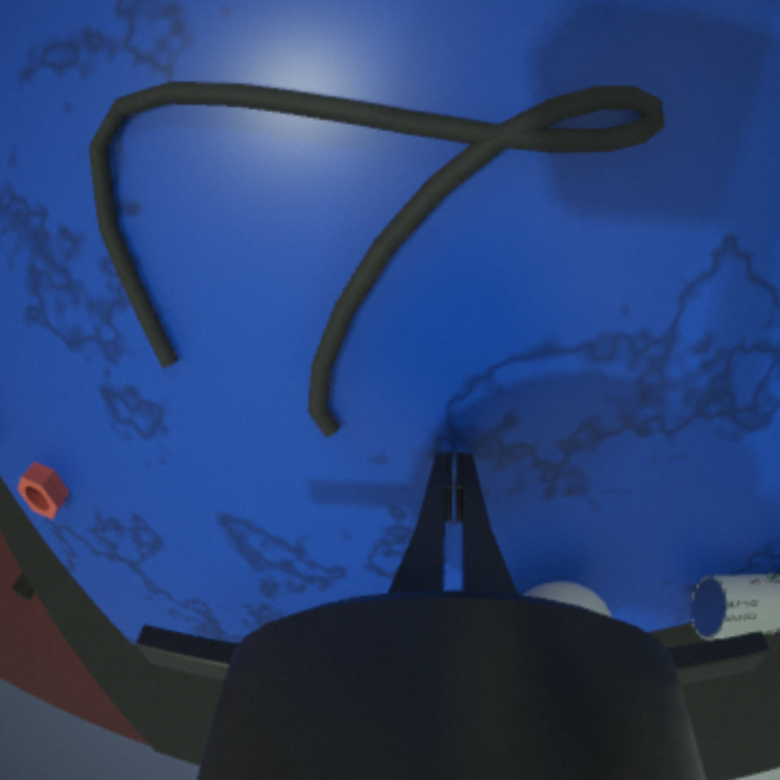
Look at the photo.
State the lateral offset of the nut at 48,485 with respect to the gripper tips.
Answer:
15.7 cm to the left
To point directly at the nut at 48,485, which way does the arm need to shift in the wrist camera view, upward or downward?
Answer:
Down
How far laterally do the gripper fingers have to travel to be aligned with the point at 39,170?
Answer:
11.7 cm to the left
